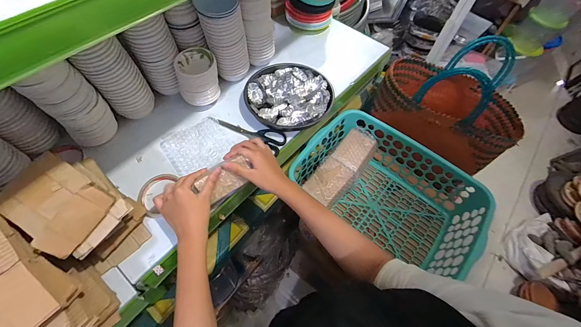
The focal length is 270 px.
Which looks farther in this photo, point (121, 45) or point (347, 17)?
point (347, 17)

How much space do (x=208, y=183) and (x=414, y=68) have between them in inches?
29.16

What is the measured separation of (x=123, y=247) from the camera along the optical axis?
47.6cm

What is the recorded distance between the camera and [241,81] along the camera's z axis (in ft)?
2.306

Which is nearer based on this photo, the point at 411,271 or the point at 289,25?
the point at 411,271

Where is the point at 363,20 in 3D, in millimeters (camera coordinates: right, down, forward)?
(335, -658, 1236)

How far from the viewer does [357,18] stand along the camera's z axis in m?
1.216

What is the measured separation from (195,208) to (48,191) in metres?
0.202

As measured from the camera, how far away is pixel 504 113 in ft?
2.571

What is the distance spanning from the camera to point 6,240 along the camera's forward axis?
0.346 metres

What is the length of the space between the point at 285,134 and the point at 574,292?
1687mm

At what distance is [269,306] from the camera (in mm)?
1340

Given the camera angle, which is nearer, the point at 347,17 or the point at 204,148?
the point at 204,148

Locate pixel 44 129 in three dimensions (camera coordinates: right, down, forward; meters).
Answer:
(-0.489, -0.067, 0.533)

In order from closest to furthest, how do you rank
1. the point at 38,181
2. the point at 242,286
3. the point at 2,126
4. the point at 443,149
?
the point at 38,181, the point at 2,126, the point at 443,149, the point at 242,286

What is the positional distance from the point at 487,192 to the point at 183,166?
719 mm

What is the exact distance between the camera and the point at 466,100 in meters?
0.866

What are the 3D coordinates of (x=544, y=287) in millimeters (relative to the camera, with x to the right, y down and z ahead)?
(1296, 630, 1368)

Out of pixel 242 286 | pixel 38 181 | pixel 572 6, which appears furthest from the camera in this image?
pixel 572 6

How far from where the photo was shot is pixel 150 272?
47.9cm

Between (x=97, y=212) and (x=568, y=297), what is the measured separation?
6.447ft

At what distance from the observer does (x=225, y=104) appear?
26.42 inches

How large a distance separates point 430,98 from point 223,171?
0.752m
